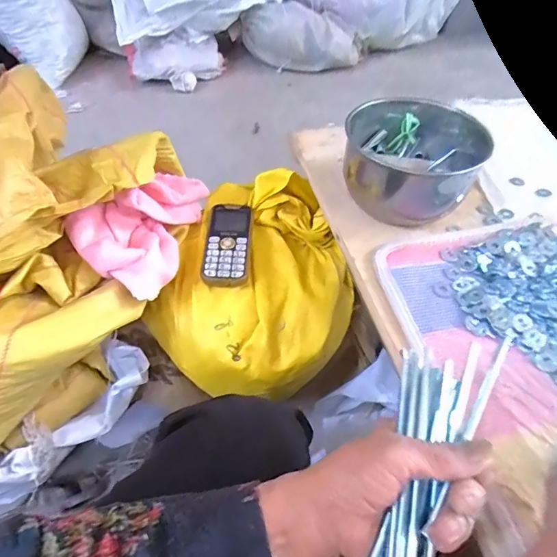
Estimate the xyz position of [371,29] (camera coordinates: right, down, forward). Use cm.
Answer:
(45.0, -120.7, 201.4)

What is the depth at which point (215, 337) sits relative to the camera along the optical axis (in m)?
0.496

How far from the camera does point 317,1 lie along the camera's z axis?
7.420 ft

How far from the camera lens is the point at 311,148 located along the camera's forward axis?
609 mm

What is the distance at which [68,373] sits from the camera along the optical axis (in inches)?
21.36

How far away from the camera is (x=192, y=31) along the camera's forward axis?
6.556 ft

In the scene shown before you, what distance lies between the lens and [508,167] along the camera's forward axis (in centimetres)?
60.0

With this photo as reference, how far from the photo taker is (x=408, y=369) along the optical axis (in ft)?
1.022

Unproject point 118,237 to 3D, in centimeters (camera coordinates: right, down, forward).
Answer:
(-19.5, -5.0, 50.6)

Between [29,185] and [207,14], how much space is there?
6.380ft

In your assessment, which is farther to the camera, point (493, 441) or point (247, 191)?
point (247, 191)

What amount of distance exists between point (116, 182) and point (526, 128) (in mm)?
630

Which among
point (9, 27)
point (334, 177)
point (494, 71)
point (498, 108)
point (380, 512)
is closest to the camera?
point (380, 512)

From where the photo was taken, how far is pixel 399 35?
207.8cm

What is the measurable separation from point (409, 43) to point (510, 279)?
217.5cm

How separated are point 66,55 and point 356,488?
2.222 meters

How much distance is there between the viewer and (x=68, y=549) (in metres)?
0.268

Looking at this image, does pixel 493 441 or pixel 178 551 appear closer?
pixel 178 551

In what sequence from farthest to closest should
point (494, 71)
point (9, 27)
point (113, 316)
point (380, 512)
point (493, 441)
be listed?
point (494, 71) → point (9, 27) → point (113, 316) → point (493, 441) → point (380, 512)

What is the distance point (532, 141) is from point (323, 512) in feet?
2.094

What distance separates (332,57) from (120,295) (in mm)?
1976

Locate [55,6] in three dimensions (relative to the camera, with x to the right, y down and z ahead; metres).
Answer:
(-0.941, -1.149, 1.754)

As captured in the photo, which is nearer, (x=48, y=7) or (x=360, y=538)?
(x=360, y=538)
